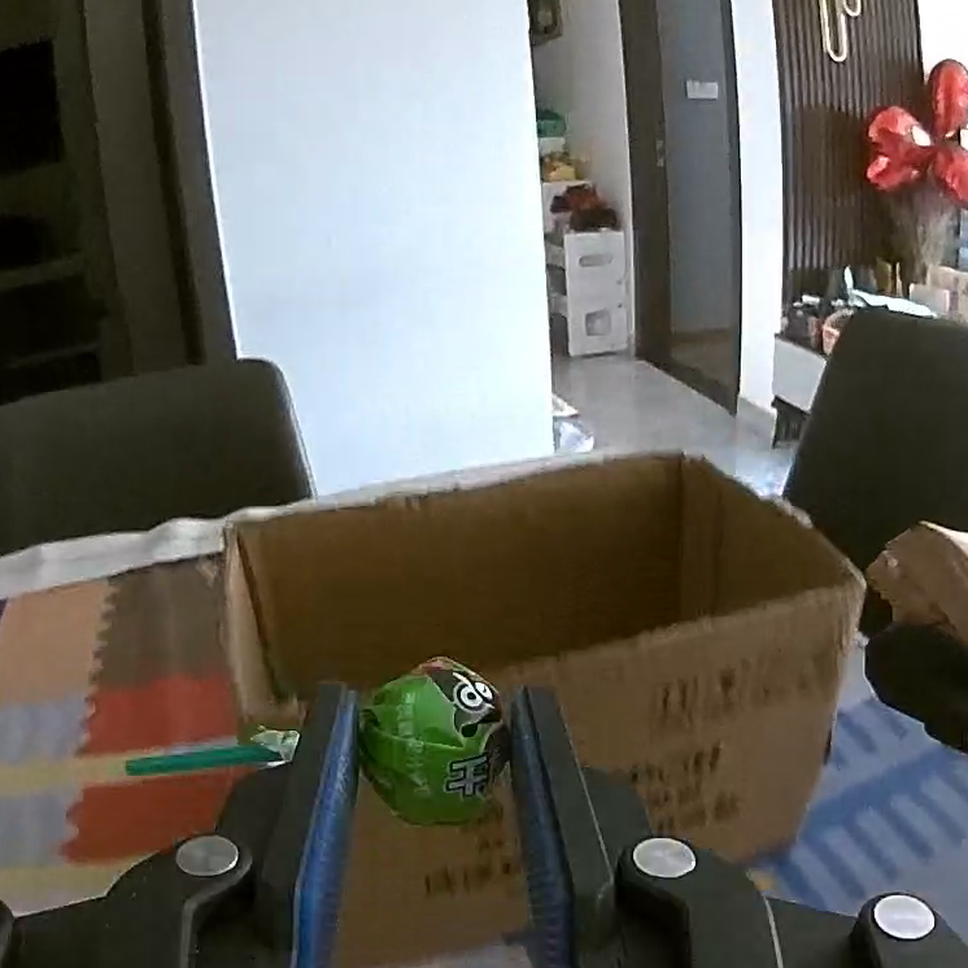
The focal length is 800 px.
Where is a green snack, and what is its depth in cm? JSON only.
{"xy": [431, 733], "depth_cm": 11.1}
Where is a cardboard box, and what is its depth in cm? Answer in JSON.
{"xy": [698, 575], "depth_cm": 39.8}
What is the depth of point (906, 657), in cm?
13.8
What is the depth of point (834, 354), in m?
0.825
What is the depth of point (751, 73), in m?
2.231
